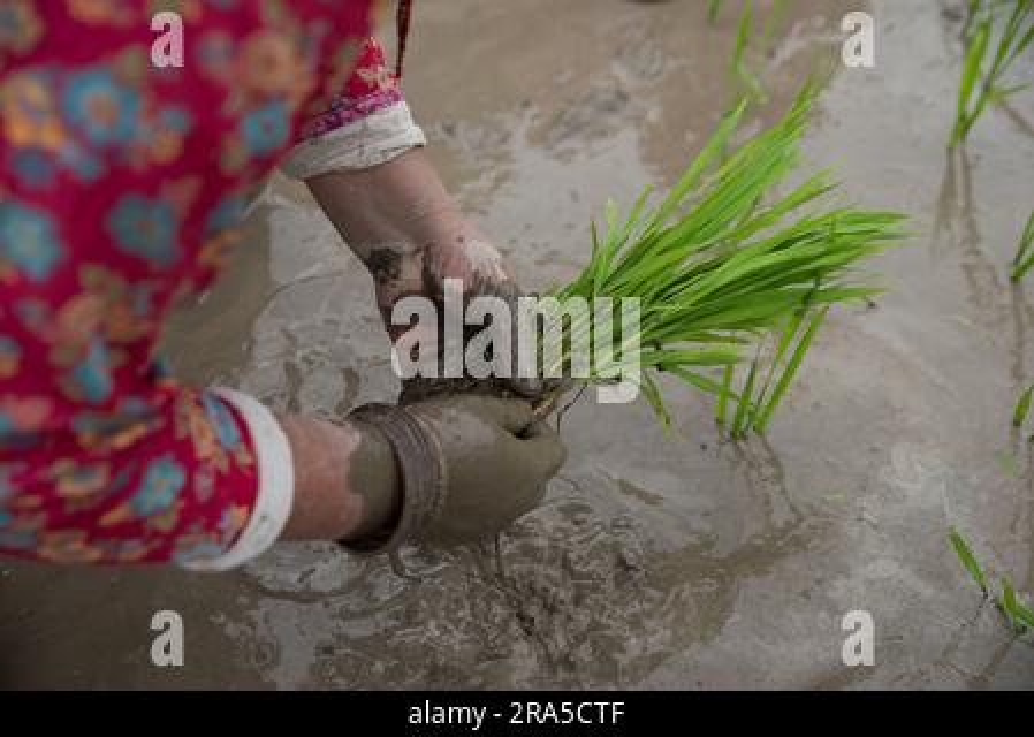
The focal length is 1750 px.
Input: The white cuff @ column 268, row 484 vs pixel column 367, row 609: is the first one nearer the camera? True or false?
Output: True.
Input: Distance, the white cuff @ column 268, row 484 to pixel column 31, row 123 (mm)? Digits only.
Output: 276
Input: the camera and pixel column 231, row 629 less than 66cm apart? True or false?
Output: False.
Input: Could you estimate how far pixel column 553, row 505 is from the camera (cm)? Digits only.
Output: 138.8
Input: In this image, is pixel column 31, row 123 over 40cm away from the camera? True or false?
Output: True.
